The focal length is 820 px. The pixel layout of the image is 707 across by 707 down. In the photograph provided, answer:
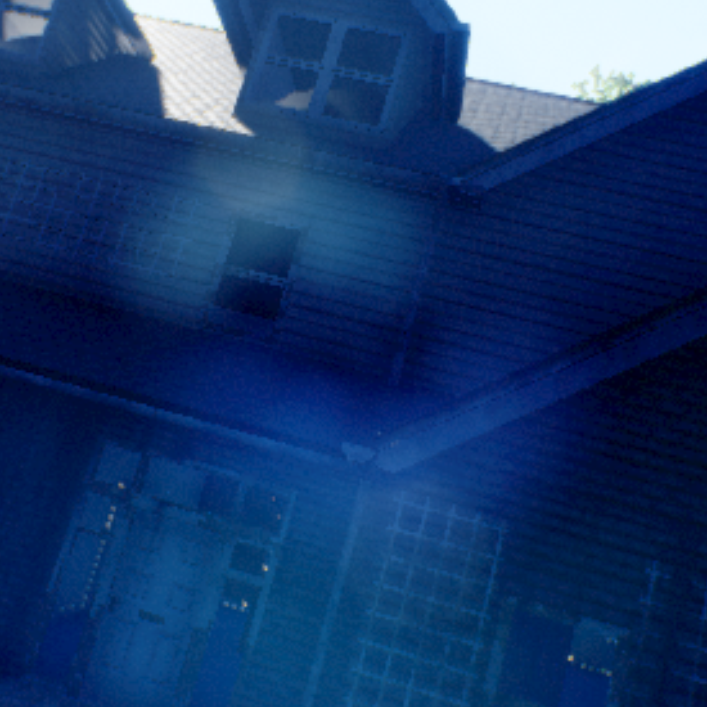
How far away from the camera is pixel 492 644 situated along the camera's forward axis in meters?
6.77

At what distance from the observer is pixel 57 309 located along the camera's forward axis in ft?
32.6

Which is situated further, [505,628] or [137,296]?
[137,296]

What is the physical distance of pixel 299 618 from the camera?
932cm

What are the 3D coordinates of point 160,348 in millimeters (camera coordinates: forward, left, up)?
(9537, 2265, 74)

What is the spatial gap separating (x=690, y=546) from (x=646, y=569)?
404mm

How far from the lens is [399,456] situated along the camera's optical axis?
660cm

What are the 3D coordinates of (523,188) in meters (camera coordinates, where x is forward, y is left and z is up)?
(10.14, -2.07, 2.04)

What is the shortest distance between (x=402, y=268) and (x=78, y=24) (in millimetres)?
6306

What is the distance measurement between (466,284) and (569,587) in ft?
13.7

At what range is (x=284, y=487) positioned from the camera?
960 centimetres

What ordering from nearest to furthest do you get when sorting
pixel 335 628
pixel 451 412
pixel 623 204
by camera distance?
pixel 451 412
pixel 335 628
pixel 623 204

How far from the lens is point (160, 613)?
9541mm

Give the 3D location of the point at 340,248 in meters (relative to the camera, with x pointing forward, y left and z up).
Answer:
(10.16, 0.17, 1.32)

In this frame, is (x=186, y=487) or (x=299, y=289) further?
(x=186, y=487)

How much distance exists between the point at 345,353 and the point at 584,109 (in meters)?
8.15

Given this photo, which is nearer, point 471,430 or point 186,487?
point 471,430

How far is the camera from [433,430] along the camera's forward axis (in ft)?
21.7

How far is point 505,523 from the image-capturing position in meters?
6.92

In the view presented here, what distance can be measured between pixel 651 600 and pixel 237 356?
16.8ft

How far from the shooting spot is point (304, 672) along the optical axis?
30.2 ft

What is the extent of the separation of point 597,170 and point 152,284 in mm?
5672

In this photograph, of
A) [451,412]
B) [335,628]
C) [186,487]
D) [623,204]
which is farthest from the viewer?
[186,487]
